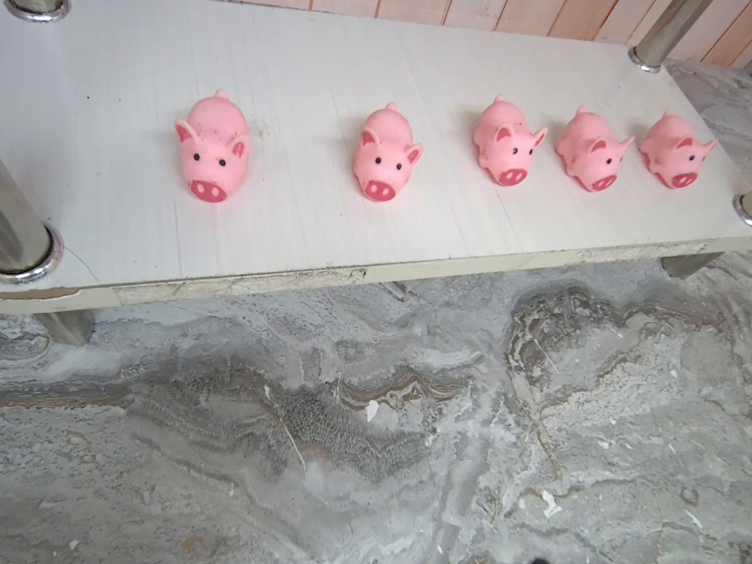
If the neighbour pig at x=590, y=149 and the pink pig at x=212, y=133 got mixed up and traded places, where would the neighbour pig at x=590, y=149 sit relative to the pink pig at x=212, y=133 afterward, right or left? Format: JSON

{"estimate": "left"}

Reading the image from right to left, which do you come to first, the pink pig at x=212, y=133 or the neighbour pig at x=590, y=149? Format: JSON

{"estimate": "the neighbour pig"}

